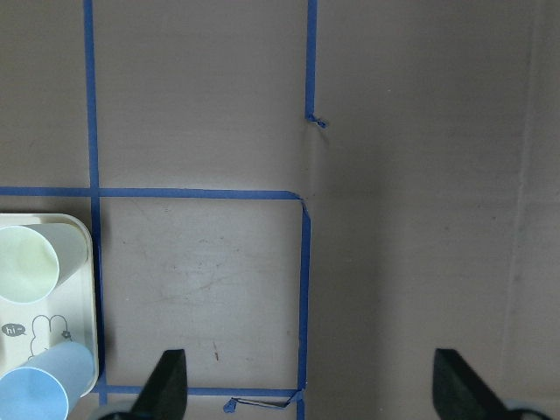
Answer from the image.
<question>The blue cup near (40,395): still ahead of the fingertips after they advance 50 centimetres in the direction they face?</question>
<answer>no</answer>
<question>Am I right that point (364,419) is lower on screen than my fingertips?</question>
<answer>yes</answer>
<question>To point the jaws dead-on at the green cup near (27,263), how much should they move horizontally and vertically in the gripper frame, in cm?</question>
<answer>left: 29.5 centimetres; down: 3.2 centimetres</answer>
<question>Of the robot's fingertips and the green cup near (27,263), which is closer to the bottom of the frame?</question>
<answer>the robot's fingertips</answer>
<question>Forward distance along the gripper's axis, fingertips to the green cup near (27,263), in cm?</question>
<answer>28.2 centimetres</answer>
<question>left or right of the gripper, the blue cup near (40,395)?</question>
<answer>left</answer>
